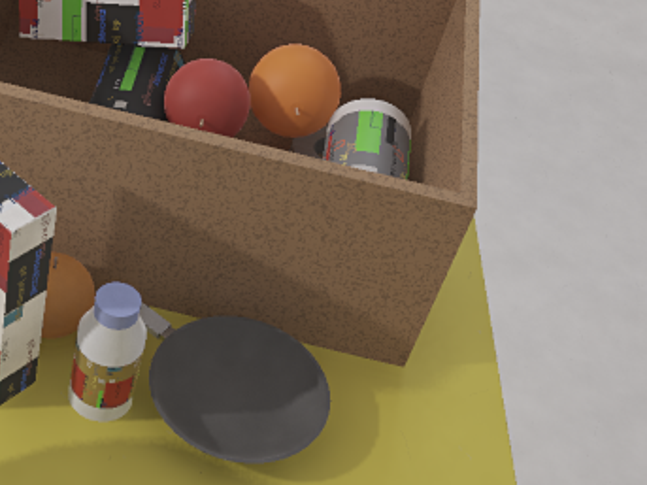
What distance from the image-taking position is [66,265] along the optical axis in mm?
886

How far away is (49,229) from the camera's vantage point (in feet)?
2.519

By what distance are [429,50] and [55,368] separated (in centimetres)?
44.6

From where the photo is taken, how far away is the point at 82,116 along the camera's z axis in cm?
83.3

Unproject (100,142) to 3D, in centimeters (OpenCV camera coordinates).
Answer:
(-15.0, -6.8, 84.7)

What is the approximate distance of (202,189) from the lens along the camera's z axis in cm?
86.8

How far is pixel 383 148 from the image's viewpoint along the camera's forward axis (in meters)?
1.008

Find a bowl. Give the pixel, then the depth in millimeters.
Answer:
(240, 389), 914 millimeters

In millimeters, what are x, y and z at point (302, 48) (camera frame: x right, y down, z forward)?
(-17, -160, 1052)

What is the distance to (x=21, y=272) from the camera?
0.772 m

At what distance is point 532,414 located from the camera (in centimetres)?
197.5

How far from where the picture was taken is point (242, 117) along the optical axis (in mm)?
1014

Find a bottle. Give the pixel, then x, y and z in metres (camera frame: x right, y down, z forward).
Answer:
[108, 353], at (-0.140, 0.073, 0.819)
